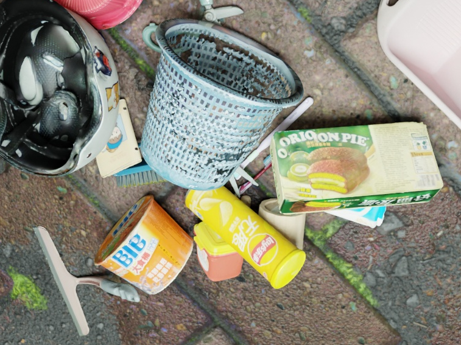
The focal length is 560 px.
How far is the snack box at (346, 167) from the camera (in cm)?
84.6
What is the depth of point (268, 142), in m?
0.92
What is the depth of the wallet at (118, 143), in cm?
94.9
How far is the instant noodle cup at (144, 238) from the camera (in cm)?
96.3
